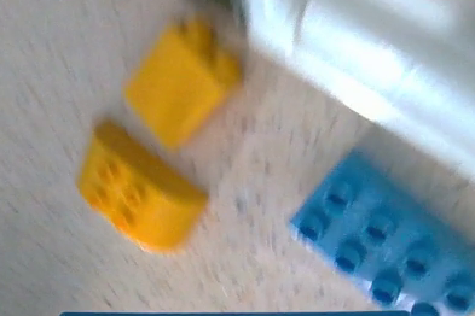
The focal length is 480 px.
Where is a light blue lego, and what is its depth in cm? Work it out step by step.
Location: (378, 237)
Edges: (318, 188), (472, 313)
Size in the image = √((472 − 318)² + (313 − 188)²) = 198 px
Physical size ≈ 6.1 cm
Depth = focal length × physical size ÷ size in the image = 480 × 6.1 ÷ 198 = 14.8 cm
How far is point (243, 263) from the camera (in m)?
0.210
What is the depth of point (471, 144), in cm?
11.2
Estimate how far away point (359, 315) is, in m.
0.084
